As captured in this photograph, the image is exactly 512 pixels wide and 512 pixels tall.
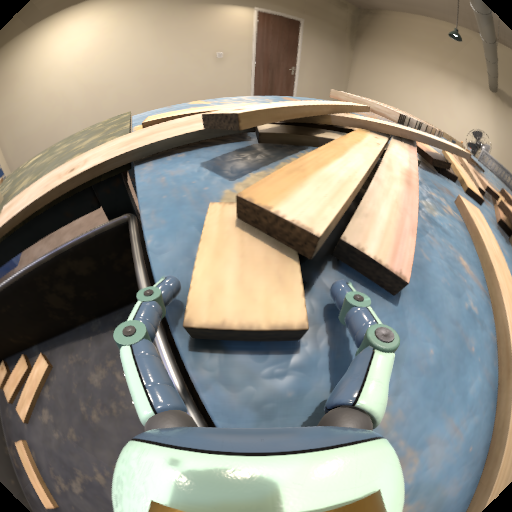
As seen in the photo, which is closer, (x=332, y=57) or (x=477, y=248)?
(x=477, y=248)

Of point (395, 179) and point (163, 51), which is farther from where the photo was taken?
point (163, 51)

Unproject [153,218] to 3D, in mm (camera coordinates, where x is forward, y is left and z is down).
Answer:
(137, 76, -28)

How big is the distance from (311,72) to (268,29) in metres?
1.152

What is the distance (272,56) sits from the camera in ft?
6.773

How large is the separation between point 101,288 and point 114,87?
2809 millimetres

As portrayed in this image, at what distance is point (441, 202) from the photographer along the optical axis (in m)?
0.190

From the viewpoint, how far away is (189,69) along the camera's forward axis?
70.39 inches

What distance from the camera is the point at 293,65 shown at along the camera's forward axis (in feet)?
7.531

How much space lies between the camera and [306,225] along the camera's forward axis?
3.52 inches

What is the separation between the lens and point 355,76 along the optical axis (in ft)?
8.756

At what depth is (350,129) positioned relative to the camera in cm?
29.3

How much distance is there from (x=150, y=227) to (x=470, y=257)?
29.6 cm

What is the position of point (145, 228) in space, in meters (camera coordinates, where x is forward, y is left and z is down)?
(0.130, 0.078, -0.019)

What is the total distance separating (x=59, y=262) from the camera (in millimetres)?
209

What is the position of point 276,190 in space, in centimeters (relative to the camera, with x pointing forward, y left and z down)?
(10.6, -1.1, -3.5)

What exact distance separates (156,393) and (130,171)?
2.977 feet

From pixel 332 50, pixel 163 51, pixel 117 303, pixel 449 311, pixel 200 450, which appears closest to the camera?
pixel 200 450

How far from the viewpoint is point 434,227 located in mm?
152

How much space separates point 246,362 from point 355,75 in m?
4.924

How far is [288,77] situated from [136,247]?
3.747 m

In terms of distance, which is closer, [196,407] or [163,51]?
[196,407]

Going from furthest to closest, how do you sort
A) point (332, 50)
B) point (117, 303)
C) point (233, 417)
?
point (332, 50) → point (117, 303) → point (233, 417)
